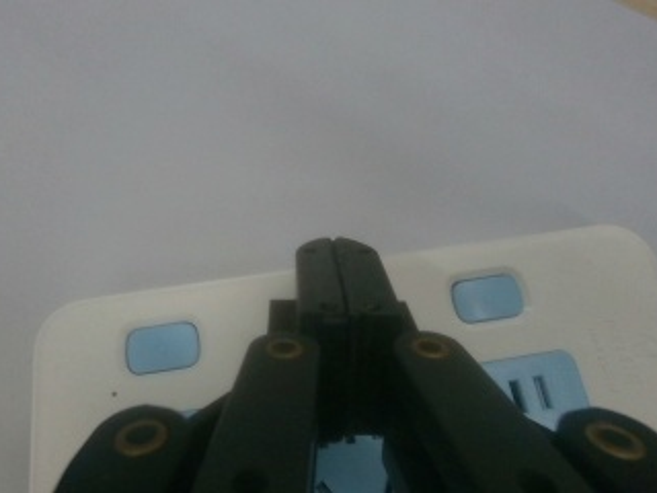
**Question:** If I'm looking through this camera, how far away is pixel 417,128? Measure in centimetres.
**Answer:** Approximately 17.2 centimetres.

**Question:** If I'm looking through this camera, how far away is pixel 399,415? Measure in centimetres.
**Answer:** Approximately 7.2 centimetres.

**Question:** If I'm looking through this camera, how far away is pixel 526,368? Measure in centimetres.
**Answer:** Approximately 11.5 centimetres.

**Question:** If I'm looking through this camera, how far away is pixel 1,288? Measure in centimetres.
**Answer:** Approximately 13.7 centimetres.

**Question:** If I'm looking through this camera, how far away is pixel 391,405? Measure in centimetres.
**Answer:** Approximately 7.5 centimetres.

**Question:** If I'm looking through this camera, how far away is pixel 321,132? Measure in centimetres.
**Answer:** Approximately 16.7 centimetres.

